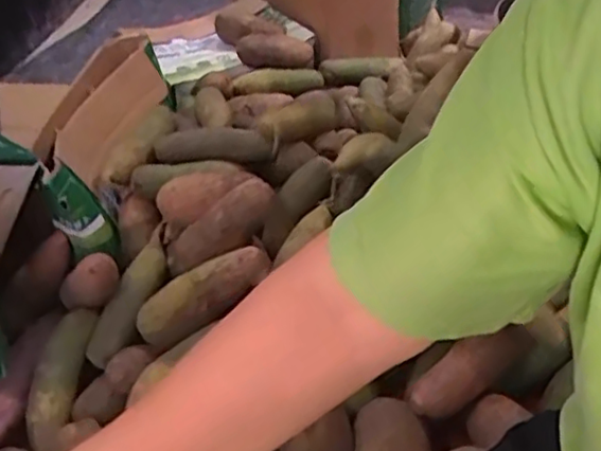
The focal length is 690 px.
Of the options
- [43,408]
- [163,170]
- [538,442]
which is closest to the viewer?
[538,442]

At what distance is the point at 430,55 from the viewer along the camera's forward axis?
149.1cm

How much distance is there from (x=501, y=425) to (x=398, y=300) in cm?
50.9

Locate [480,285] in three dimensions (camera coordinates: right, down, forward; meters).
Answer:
(0.086, 0.029, 0.330)

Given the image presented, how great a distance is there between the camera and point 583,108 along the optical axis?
0.25 m

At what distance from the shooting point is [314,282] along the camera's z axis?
369 millimetres

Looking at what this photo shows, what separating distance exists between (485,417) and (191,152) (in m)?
0.58

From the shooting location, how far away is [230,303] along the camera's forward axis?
2.795ft

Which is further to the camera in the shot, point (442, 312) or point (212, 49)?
point (212, 49)

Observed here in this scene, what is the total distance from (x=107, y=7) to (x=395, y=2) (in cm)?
98.2

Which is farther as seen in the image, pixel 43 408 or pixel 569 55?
pixel 43 408

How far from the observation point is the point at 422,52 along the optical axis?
148.8 cm

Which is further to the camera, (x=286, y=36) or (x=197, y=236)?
(x=286, y=36)

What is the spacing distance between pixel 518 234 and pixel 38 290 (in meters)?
0.83

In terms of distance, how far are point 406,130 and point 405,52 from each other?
0.60 metres

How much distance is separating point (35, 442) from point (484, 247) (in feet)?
2.31

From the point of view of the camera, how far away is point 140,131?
1.08 m

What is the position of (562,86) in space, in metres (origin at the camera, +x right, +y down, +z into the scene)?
(0.098, -0.052, 0.254)

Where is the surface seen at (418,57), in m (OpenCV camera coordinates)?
(0.252, -0.360, 1.468)

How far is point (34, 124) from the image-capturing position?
1.26 meters

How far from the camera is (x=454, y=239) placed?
31.3 cm

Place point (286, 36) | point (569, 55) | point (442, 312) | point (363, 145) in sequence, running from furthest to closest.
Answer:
point (286, 36)
point (363, 145)
point (442, 312)
point (569, 55)

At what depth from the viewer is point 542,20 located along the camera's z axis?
0.26 metres
